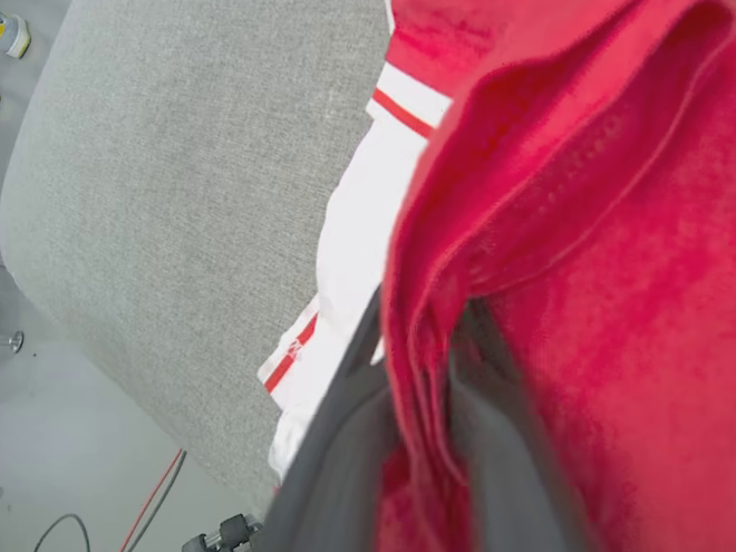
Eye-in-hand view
Measured from the camera, the closer of the spot at pixel (218, 447) and the spot at pixel (165, 129) is the spot at pixel (218, 447).
How much farther the spot at pixel (20, 387) is than the spot at pixel (369, 141) from the camera: 49 inches.
The spot at pixel (136, 146) has a depth from the camera of 12 inches.
